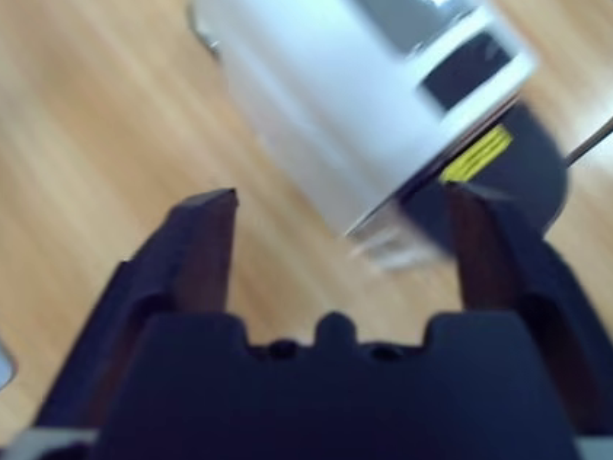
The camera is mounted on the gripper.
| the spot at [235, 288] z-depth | 38.9 cm |
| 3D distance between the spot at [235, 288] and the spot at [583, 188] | 36.1 cm |
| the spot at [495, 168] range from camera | 24.3 cm |
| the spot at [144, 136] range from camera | 40.3 cm |
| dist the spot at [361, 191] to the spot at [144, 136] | 24.0 cm |
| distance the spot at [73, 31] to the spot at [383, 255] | 35.7 cm |
